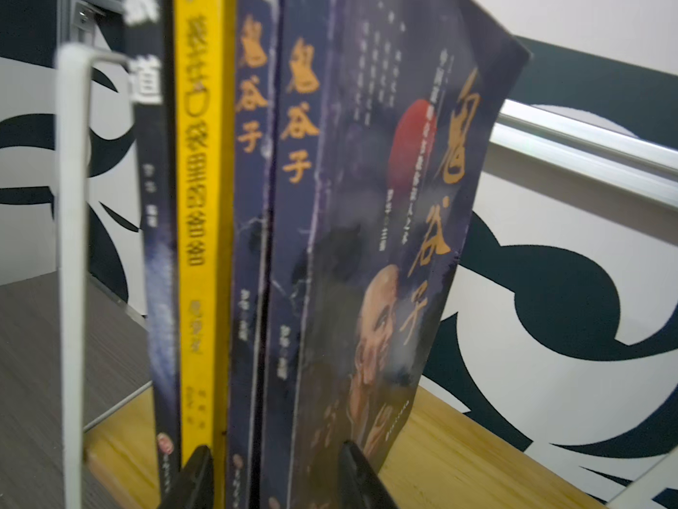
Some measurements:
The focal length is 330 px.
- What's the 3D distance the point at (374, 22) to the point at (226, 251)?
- 6.3 cm.
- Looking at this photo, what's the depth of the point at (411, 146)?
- 11.7 cm.
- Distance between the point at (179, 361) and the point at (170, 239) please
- 3.8 cm.
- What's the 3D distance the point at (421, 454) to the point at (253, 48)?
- 22.9 cm.
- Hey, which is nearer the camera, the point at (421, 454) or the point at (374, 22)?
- The point at (374, 22).
